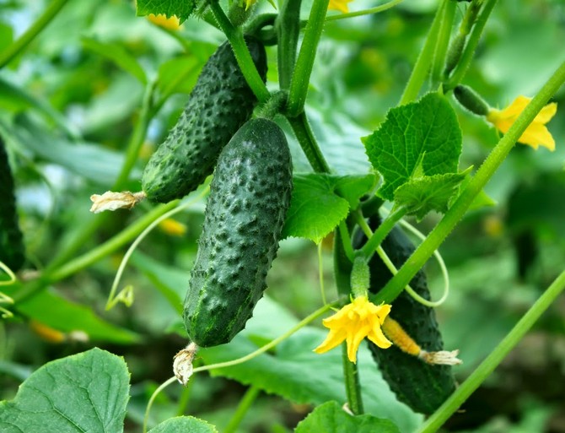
Measure longest side of the dark green cucumber at (239, 233). -> I'd guess 9.8cm.
Could you tell me how long the yellow cucumber flower at (356, 327) is in the real world? -> My estimate is 3.7cm.
Which of the two, the green leaf at (69, 316) or the dark green cucumber at (239, 233), is further from the camera? -> The green leaf.
Could you tell me the width of the dark green cucumber at (239, 233)? -> That'd be about 3.2cm.
Depth reading at the yellow cucumber flower at (356, 327)? -> I'd say 54.1cm.
